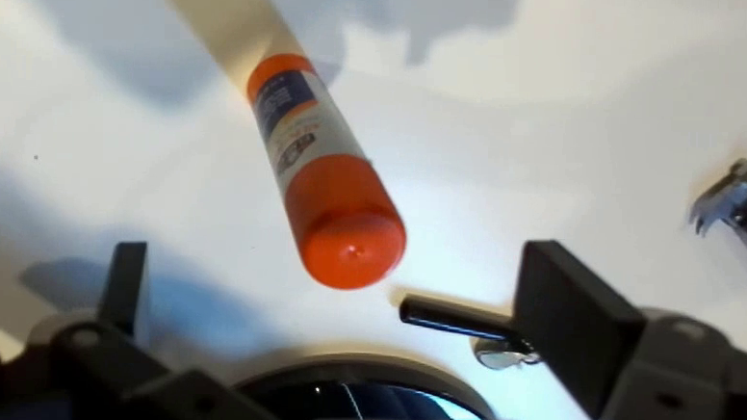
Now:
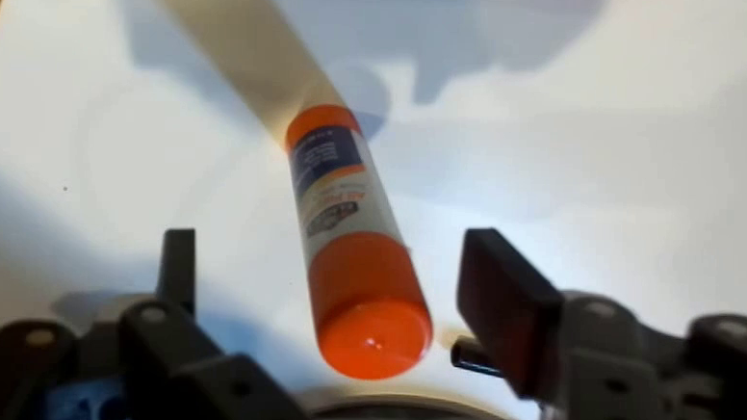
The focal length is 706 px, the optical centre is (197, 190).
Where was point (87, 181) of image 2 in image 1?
[58, 149]
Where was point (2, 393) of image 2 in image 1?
on the gripper
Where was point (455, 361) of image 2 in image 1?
[404, 317]
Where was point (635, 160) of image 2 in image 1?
[560, 123]
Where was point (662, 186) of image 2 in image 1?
[583, 147]
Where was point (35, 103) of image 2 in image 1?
[8, 71]
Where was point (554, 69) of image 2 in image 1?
[492, 40]
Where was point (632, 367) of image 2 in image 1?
on the gripper
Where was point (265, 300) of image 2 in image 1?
[228, 264]
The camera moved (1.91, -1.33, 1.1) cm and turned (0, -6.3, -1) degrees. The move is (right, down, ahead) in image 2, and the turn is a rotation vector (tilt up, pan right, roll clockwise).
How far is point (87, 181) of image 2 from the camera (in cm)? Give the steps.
Match in image 1: (58, 149)
Lens distortion: small
With the camera's turn undone = (58, 149) rotated by (0, 6.3, 1) degrees = (138, 148)
Disparity in x = 138 − 87 = 51 px
Pixels from centre = 138 − 197 = -59 px
Depth = (focal length × move right − pixels from centre × move ahead) ÷ disparity = (706 × 1.91 − (-59) × 1.1) ÷ 51 = (1348.46 − (-64.9)) ÷ 51 = 1413.36 ÷ 51 = 27.7 cm
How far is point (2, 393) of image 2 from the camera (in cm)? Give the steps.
Match in image 1: it moves with the camera, so can't triangulate
Depth by eye ≈ 10.1 cm
